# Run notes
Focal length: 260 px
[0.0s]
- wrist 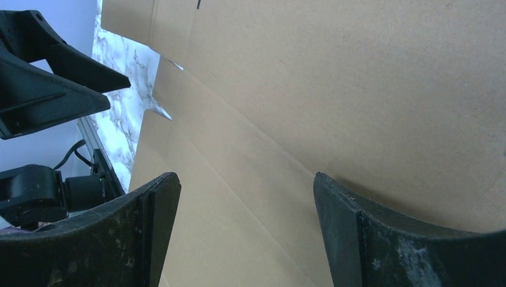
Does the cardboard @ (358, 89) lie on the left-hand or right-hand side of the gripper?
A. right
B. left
A. right
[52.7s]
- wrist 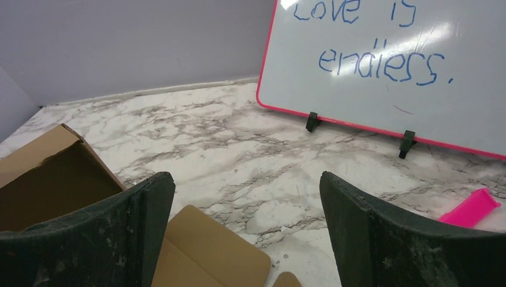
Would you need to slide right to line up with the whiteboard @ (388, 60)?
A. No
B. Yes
B. Yes
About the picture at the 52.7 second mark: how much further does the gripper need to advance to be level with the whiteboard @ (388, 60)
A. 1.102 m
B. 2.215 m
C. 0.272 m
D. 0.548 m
C. 0.272 m
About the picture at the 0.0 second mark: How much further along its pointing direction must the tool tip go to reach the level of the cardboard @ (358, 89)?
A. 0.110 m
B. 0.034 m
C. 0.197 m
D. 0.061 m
B. 0.034 m
